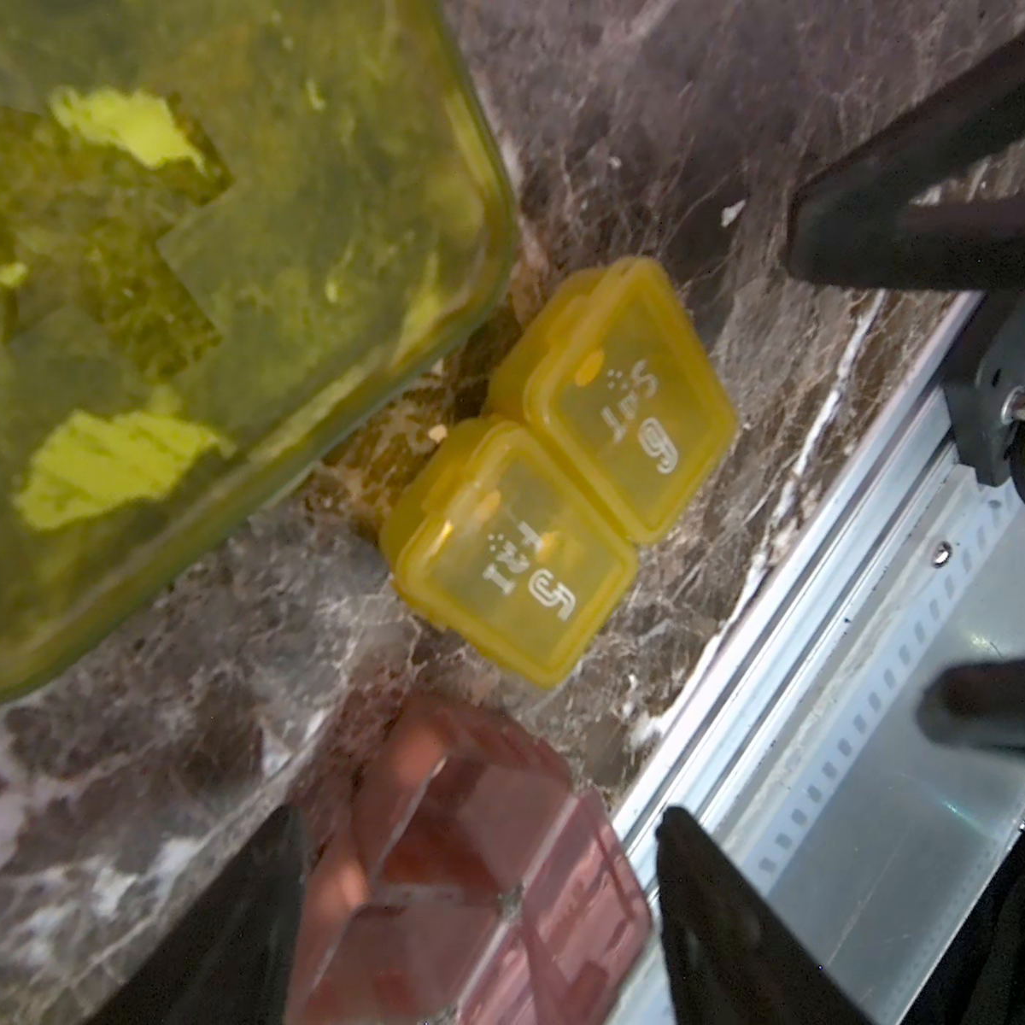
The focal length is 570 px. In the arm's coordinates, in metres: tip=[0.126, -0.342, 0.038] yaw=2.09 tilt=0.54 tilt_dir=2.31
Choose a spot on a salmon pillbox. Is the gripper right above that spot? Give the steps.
Salmon pillbox: at (468, 888)
Where the gripper would land: (432, 763)
Gap right in the picture ≈ 0.003 m
Gap up in the picture ≈ -0.023 m
Picture right, in the arm's axes = (cos(yaw), sin(yaw)) = (cos(2.09), sin(2.09)) = (-0.496, 0.868)
Picture up, in the arm's axes = (-sin(yaw), cos(yaw)) = (-0.868, -0.496)
Move = gap right · picture right + gap up · picture up = 0.003 · (-0.496, 0.868) + (-0.023) · (-0.868, -0.496) = (0.018, 0.014) m
Goal = tip + move = (0.126, -0.342) + (0.018, 0.014) = (0.144, -0.328) m
Length of the move = √(0.018² + 0.014²) = 0.023 m
Lined up (within 0.02 m)? 0.023 ≥ 0.02, so no
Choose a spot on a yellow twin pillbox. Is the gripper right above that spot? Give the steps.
Yellow twin pillbox: at (555, 471)
Where the gripper would land: (432, 763)
Gap right in the picture ≈ 0.016 m
Gap up in the picture ≈ 0.056 m
Picture right, in the arm's axes = (cos(yaw), sin(yaw)) = (cos(2.09), sin(2.09)) = (-0.496, 0.868)
Picture up, in the arm's axes = (-sin(yaw), cos(yaw)) = (-0.868, -0.496)
Move = gap right · picture right + gap up · picture up = 0.016 · (-0.496, 0.868) + 0.056 · (-0.868, -0.496) = (-0.057, -0.014) m
Goal = tip + move = (0.126, -0.342) + (-0.057, -0.014) = (0.069, -0.356) m
Length of the move = √((-0.057)² + (-0.014)²) = 0.059 m
Lined up (within 0.02 m)? 0.059 ≥ 0.02, so no
